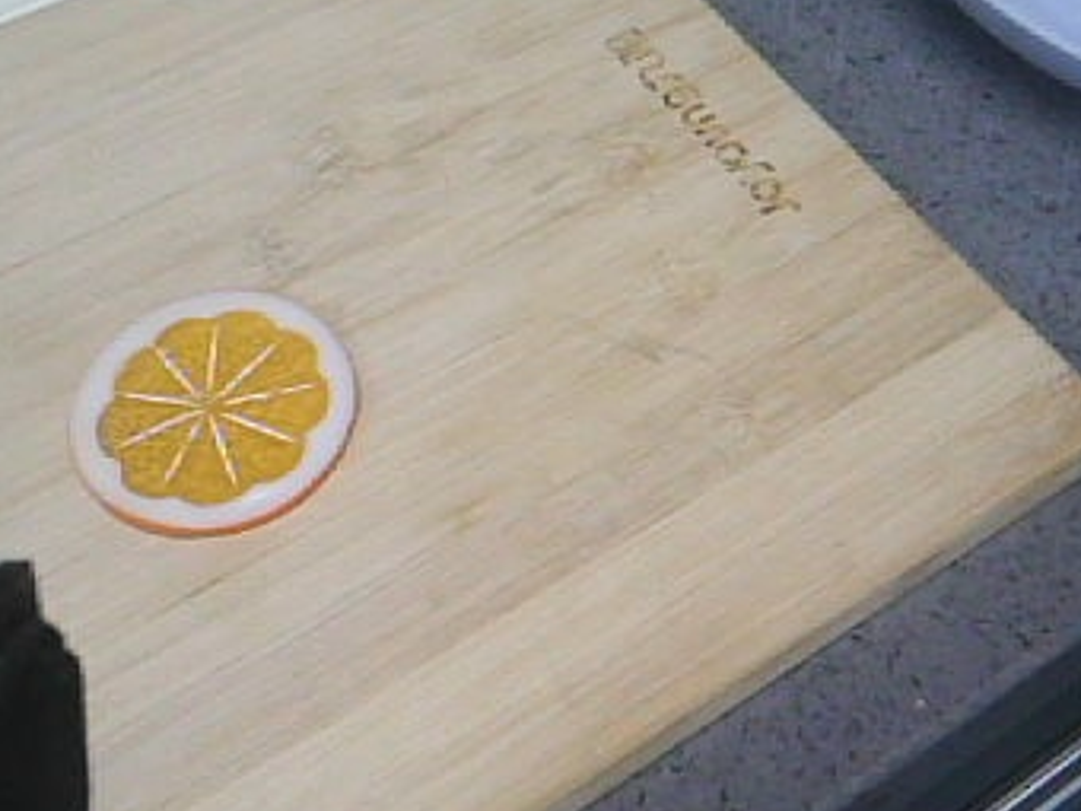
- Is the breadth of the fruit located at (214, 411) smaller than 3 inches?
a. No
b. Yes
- b.
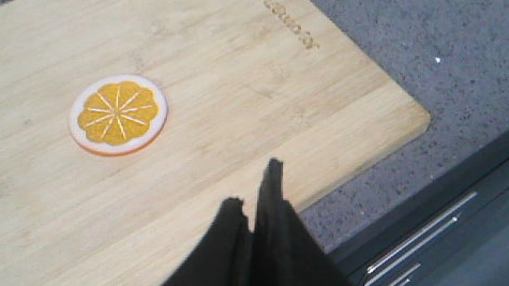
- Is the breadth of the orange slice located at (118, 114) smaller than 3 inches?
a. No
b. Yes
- b.
